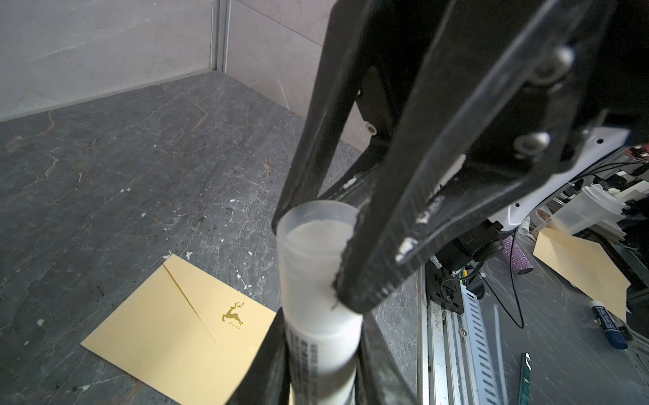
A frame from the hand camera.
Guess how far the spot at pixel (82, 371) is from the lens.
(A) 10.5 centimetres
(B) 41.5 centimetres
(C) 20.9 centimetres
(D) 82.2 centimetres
C
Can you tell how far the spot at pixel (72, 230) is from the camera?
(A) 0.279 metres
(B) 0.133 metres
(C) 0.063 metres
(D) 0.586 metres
A
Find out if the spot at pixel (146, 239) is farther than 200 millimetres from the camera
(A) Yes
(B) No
A
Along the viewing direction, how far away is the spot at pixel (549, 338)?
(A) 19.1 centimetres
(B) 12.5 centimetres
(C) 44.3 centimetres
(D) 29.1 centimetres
C
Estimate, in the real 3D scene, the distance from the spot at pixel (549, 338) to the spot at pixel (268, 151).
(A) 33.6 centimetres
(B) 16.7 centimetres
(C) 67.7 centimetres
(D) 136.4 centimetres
C
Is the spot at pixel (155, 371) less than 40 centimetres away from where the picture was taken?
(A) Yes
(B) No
A
